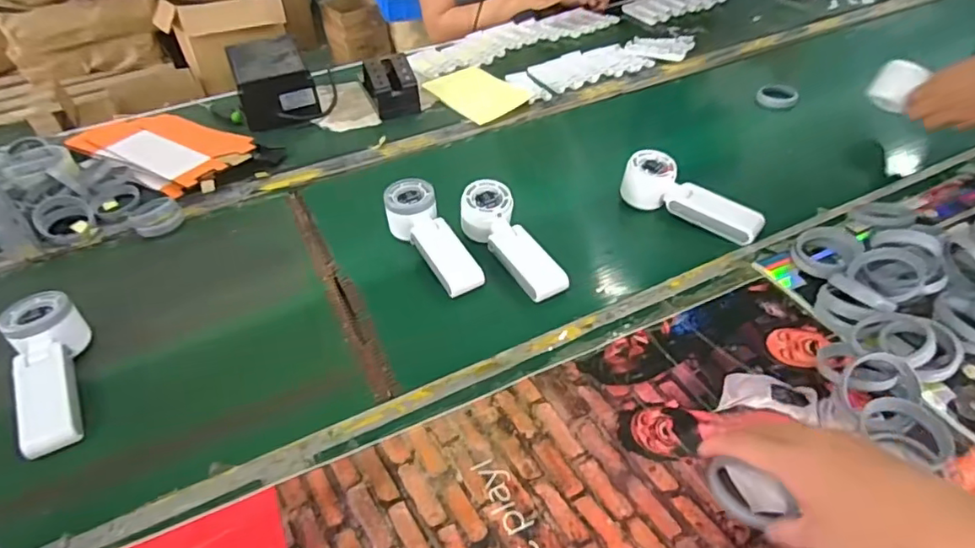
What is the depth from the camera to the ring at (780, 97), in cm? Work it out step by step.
Opposite edges: (755, 97), (799, 97)
Actual size across the line of sight ≈ 6.9 cm
Size in the image = 799 − 755 = 44 px
Focal length ≈ 570 px
Depth = focal length × actual size / size in the image = 570 × 6.9 / 44 = 89.4 cm
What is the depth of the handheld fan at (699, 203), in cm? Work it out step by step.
Opposite edges: (624, 171), (766, 222)
Actual size across the line of sight ≈ 17.4 cm
Size in the image = √((766 − 624)² + (222 − 171)²) = 151 px
Depth = focal length × actual size / size in the image = 570 × 17.4 / 151 = 65.7 cm
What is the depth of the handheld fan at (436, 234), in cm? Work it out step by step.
Opposite edges: (395, 181), (463, 295)
Actual size across the line of sight ≈ 15.0 cm
Size in the image = √((463 − 395)² + (295 − 181)²) = 133 px
Depth = focal length × actual size / size in the image = 570 × 15.0 / 133 = 64.3 cm
